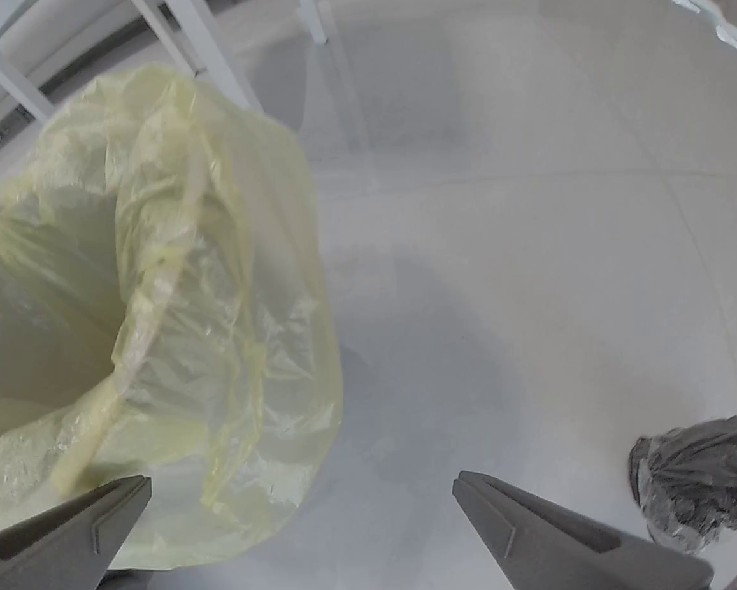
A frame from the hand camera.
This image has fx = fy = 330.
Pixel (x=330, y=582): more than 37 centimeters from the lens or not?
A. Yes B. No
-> B
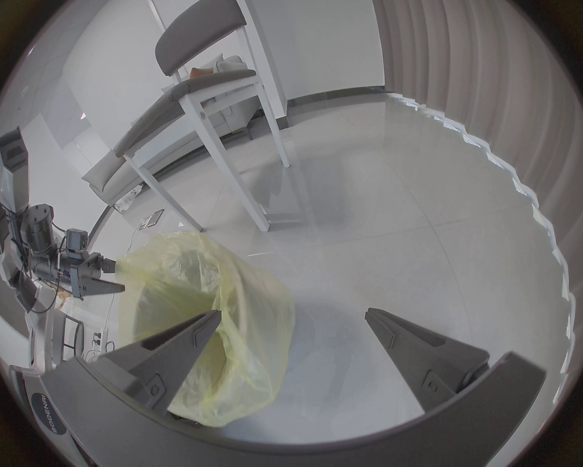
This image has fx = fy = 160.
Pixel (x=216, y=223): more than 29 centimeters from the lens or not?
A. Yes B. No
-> A
